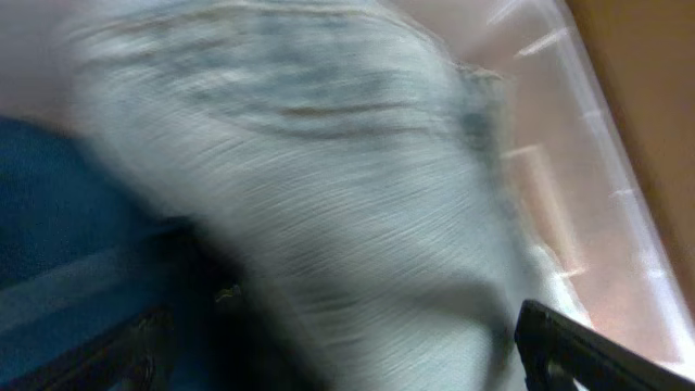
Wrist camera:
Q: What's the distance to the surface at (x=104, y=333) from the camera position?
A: 7.4cm
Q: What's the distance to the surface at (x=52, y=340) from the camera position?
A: 10.9cm
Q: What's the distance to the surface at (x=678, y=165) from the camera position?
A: 61.2cm
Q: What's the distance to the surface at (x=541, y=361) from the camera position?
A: 8.5cm
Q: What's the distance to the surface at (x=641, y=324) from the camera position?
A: 21.3cm
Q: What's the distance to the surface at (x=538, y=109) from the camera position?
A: 23.9cm
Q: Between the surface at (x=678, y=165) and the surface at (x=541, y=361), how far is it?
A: 75.5cm
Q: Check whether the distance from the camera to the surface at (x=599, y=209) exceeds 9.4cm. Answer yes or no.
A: yes
